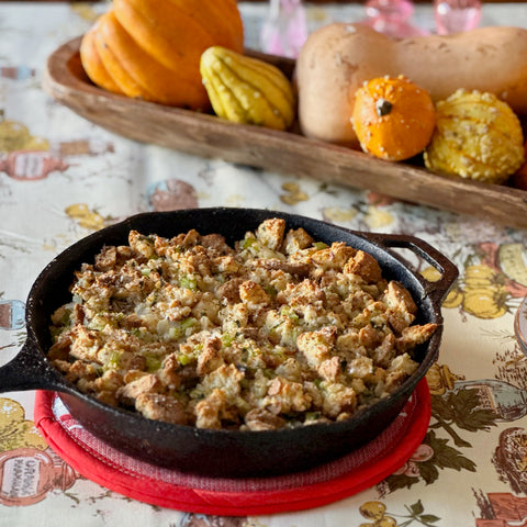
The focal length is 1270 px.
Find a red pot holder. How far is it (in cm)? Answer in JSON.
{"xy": [235, 491], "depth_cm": 75.5}
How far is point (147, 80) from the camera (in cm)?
108.6
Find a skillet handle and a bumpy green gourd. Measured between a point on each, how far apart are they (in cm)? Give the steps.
Skillet handle: at (427, 256), depth ≈ 87.0 cm
Bumpy green gourd: at (247, 89), depth ≈ 105.8 cm
Gap in the image plane ≈ 18.8 cm
Depth gap = 105.8 − 87.0 = 18.8 cm
Total distance = √(gap in the image plane² + depth gap²) = √(18.8² + 18.8²) = 26.6 cm
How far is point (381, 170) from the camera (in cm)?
100.7
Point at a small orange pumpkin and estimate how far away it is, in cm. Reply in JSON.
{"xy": [393, 118], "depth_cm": 98.5}
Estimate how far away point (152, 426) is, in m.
0.723
